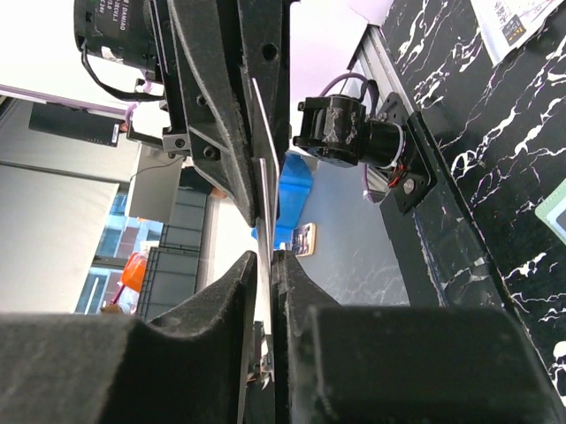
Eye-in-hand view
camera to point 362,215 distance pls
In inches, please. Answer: It's 23.0 inches away.
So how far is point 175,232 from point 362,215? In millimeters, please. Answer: 2134 millimeters
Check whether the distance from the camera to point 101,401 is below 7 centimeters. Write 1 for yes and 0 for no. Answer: 1
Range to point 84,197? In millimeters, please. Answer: Somewhere near 2890 millimeters.
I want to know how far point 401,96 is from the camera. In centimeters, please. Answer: I'd estimate 51.7 centimeters.
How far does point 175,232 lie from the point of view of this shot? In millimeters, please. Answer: Estimated at 2509 millimeters.
